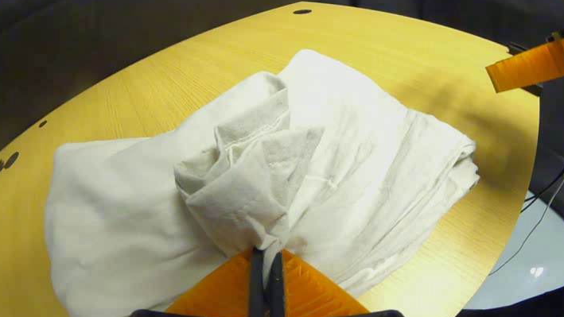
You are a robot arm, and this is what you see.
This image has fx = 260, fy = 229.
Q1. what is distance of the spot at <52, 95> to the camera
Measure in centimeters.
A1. 35.5 cm

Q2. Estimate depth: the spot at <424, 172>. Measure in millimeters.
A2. 156 mm

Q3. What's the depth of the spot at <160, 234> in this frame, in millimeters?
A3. 146 mm

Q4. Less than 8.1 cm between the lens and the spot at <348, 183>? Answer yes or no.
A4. no

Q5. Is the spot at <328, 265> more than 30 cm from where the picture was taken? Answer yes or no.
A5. no

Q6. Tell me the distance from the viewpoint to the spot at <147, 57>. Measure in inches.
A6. 19.2 in

